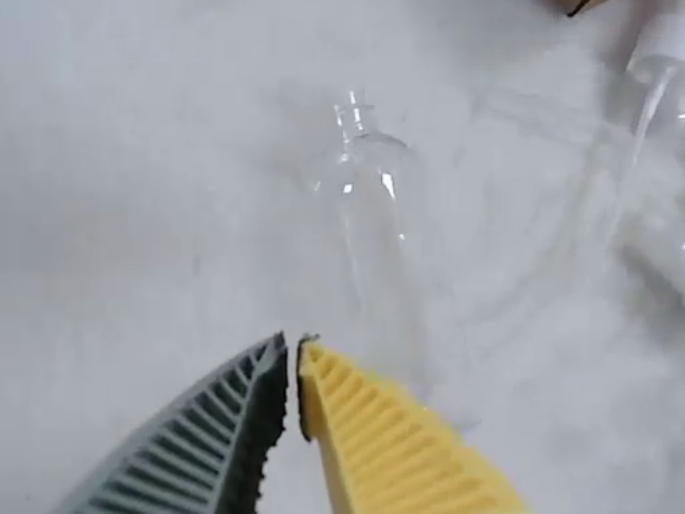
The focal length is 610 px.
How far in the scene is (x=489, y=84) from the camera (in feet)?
0.709

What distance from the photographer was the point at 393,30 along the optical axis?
0.215m

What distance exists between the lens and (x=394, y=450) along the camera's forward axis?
0.322ft

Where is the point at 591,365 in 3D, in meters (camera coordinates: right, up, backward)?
(0.087, -0.038, -0.217)

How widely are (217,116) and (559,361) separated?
0.148 m

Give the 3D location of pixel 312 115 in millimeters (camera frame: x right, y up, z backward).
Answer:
(-11, 51, -214)

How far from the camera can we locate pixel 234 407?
0.107 meters

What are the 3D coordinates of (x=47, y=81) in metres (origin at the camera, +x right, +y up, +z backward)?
(-0.104, 0.062, -0.211)

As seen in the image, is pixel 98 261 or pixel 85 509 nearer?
pixel 85 509

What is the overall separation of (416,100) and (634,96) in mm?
76

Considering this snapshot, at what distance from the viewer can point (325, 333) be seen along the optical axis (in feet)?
0.702

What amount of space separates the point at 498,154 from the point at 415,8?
0.196 ft

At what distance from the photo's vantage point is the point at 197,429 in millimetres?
97

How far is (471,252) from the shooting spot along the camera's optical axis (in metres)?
0.216

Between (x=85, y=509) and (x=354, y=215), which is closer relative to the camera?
(x=85, y=509)

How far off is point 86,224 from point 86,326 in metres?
0.036

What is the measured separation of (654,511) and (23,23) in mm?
281

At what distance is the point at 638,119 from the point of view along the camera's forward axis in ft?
0.711

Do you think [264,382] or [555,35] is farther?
[555,35]

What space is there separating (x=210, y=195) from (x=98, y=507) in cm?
14.3

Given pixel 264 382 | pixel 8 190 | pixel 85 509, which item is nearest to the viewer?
pixel 85 509

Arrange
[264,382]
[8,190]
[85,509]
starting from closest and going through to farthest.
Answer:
[85,509]
[264,382]
[8,190]

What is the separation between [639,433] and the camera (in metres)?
0.218
